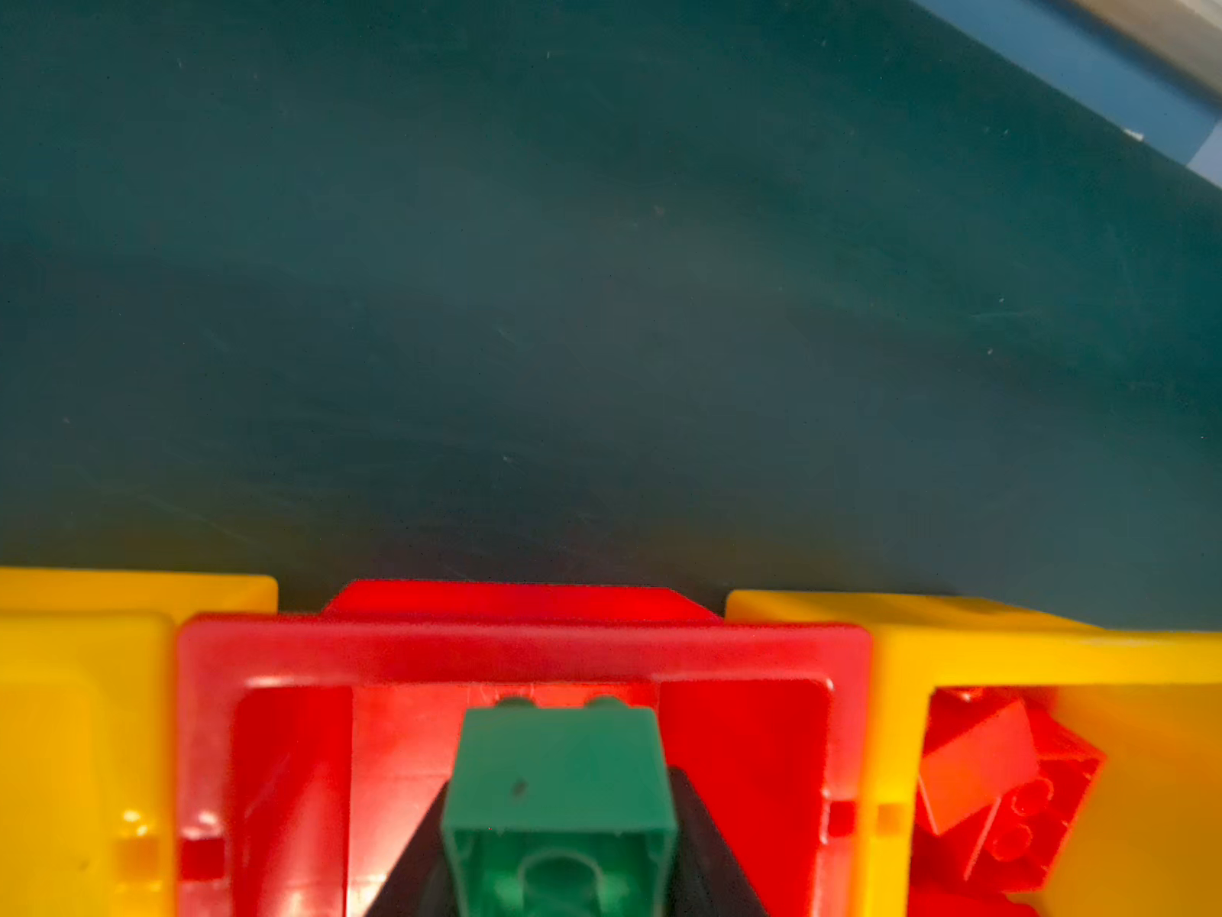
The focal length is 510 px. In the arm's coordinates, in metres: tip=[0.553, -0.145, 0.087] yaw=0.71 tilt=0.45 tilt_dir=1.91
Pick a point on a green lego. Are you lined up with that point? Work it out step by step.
Green lego: at (557, 810)
Spot straight below the gripper: (554, 779)
Error right in the image ≈ -0.004 m
Error up in the image ≈ 0.012 m (measured parallel to the ground, though from here the point appears below the landing spot)
Image right, in the arm's axes = (cos(yaw), sin(yaw)) = (cos(0.71), sin(0.71)) = (0.758, 0.652)
Image up, in the arm's axes = (-sin(yaw), cos(yaw)) = (-0.652, 0.758)
Move = error right * image right + error up * image up = -0.004 * (0.758, 0.652) + 0.012 * (-0.652, 0.758) = (-0.011, 0.006) m
New position = tip + move = (0.553, -0.145) + (-0.011, 0.006) = (0.542, -0.139) m
Length of the move = sqrt((-0.011)^2 + 0.006^2) = 0.013 m
Lined up (within 0.02 m)? 0.013 < 0.02, so yes
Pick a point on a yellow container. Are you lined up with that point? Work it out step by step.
Yellow container: at (1148, 864)
Spot straight below the gripper: (554, 779)
Error right in the image ≈ 0.159 m
Error up in the image ≈ -0.043 m
Image right, in the arm's axes = (cos(yaw), sin(yaw)) = (cos(0.71), sin(0.71)) = (0.758, 0.652)
Image up, in the arm's axes = (-sin(yaw), cos(yaw)) = (-0.652, 0.758)
Move = error right * image right + error up * image up = 0.159 * (0.758, 0.652) + (-0.043) * (-0.652, 0.758) = (0.149, 0.071) m
New position = tip + move = (0.553, -0.145) + (0.149, 0.071) = (0.702, -0.074) m
Length of the move = sqrt(0.149^2 + 0.071^2) = 0.165 m
Lined up (within 0.02 m)? 0.165 >= 0.02, so no
